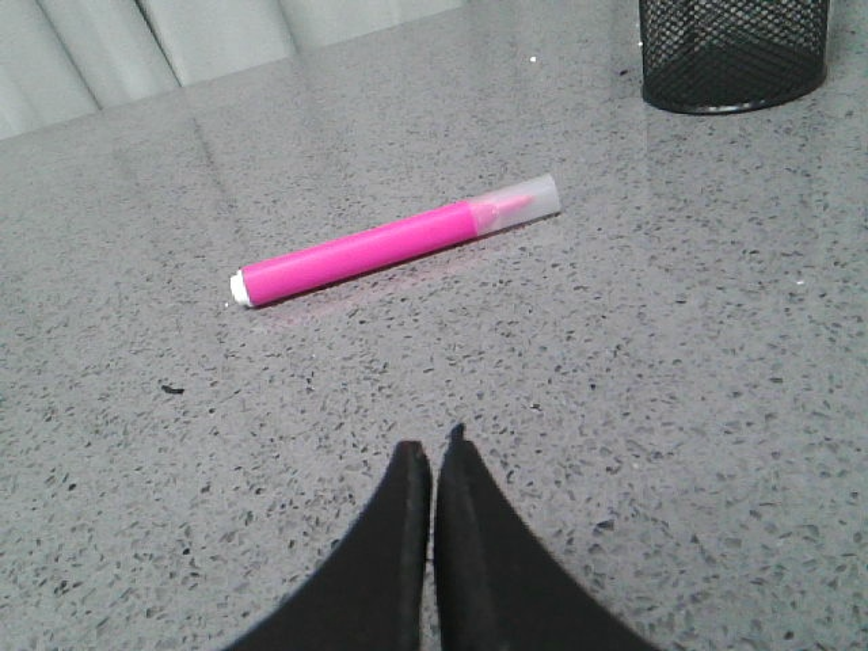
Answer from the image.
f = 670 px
**Question:** How long is the pink pen, as best you can tell (cm)? A rough figure will do. Reply in plain English.
**Answer:** around 13 centimeters

**Question:** Range to the pink pen (cm)? A rough figure will do. Reply in plain English.
**Answer:** The pink pen sits about 26 centimeters away.

**Question:** Could you tell me whether the pink pen would fit into a gap 3 centimeters wide?
**Answer:** yes

